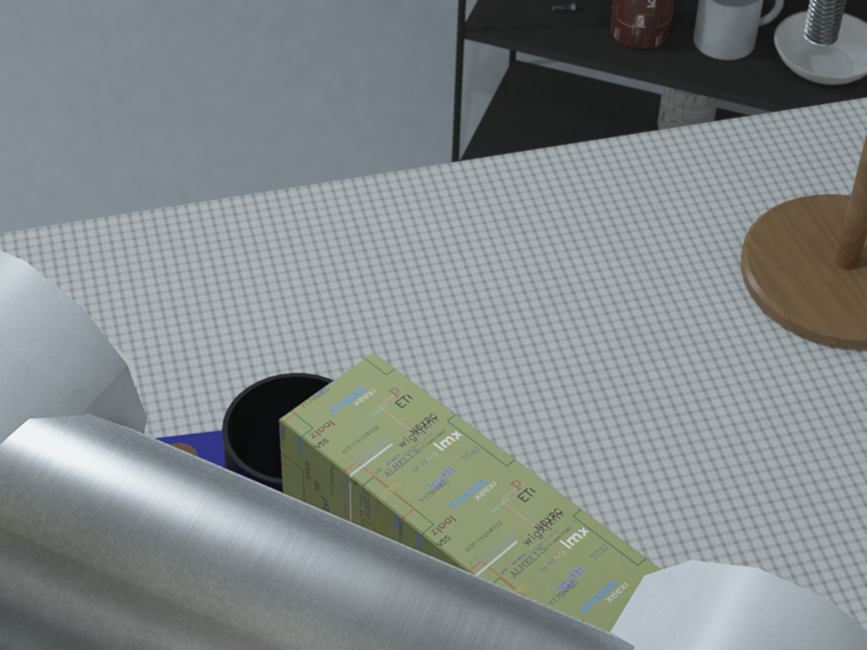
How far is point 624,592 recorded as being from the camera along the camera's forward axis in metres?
0.776

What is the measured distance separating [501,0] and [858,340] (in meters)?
1.315

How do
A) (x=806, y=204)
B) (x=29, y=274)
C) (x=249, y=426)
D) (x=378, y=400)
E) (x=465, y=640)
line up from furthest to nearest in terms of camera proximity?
(x=806, y=204) > (x=249, y=426) > (x=378, y=400) > (x=29, y=274) > (x=465, y=640)

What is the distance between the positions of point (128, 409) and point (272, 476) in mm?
538

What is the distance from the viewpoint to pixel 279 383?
3.656 feet

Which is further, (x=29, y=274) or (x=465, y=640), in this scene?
(x=29, y=274)

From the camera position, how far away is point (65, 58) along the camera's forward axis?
2.798 metres

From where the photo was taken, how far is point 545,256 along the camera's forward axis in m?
1.339

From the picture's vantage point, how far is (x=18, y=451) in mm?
595

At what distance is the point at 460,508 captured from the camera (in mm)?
804

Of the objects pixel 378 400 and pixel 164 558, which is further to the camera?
pixel 378 400

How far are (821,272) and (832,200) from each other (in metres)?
0.077

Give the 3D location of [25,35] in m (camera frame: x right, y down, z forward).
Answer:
(-0.611, -0.433, 2.833)

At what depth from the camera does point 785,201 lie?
1.364 m

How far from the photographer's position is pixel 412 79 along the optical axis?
9.133ft

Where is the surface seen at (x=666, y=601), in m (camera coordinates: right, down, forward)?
(0.076, 0.090, 0.614)

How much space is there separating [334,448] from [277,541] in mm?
233

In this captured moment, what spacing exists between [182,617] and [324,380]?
53.3 cm

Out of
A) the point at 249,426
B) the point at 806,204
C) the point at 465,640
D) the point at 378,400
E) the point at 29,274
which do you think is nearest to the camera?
the point at 465,640

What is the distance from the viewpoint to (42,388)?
0.609m

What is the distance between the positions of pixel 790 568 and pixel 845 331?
0.646 feet

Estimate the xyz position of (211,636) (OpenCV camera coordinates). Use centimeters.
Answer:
(-6.8, 9.6, 58.0)
